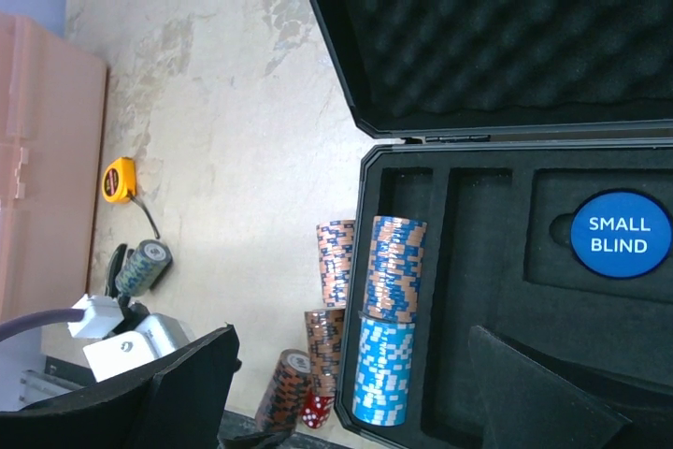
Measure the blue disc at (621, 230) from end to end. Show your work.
True span: about 4.8 cm
Edges: (621, 192), (621, 277)
Span in the image = 277 - 192 = 85 px
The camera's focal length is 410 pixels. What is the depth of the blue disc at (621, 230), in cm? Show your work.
Depth = focal length * true span / span in the image = 410 * 4.8 / 85 = 23.2 cm
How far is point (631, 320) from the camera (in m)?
0.206
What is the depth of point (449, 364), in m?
0.274
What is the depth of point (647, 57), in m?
0.201
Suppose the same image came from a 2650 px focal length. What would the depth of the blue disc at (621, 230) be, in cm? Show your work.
Depth = focal length * true span / span in the image = 2650 * 4.8 / 85 = 149.6 cm
